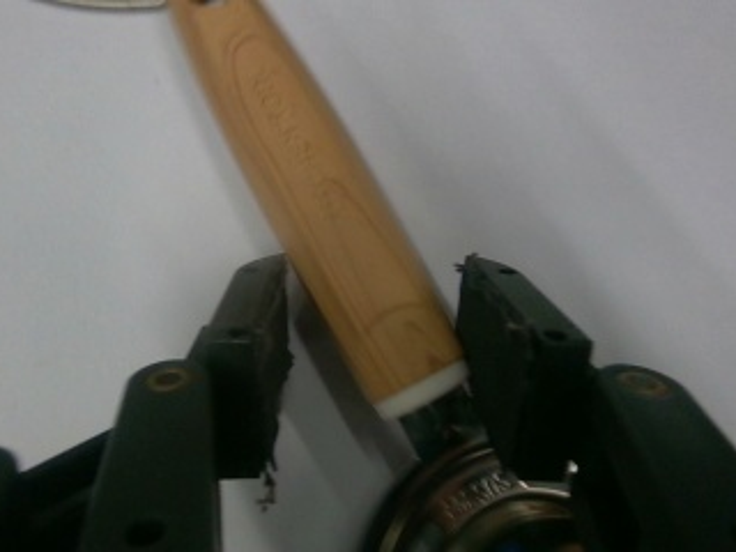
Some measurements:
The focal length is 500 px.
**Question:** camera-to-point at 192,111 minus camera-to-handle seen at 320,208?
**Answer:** 2.3 centimetres

